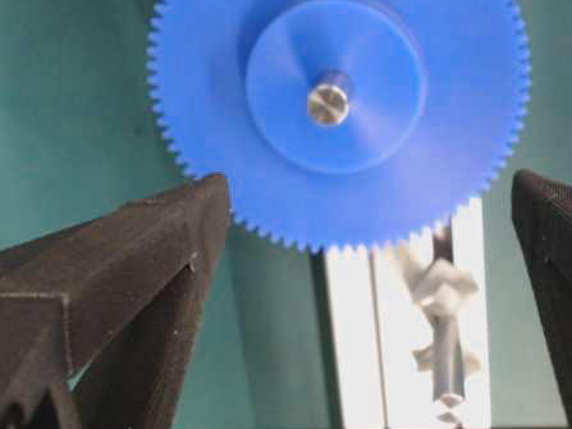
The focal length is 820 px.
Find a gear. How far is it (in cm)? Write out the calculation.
Position in the image: (339, 48)
Edges: (148, 79), (527, 48)
Apparent size = sqrt((527 - 148)^2 + (79 - 48)^2) = 380 px
Actual size ≈ 11.8 cm
Depth = focal length * actual size / apparent size = 820 * 11.8 / 380 = 25.5 cm
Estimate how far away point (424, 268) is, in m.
0.29
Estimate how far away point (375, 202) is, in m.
0.26
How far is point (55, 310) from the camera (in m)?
0.10
